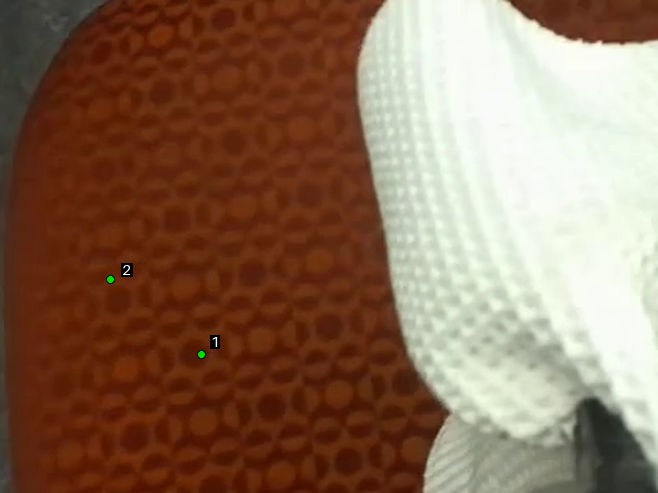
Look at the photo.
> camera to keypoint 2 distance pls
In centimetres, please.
43.6 centimeters
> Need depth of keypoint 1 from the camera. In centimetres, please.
42.2 centimeters
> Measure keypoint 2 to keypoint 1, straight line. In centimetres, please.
5.2 centimeters
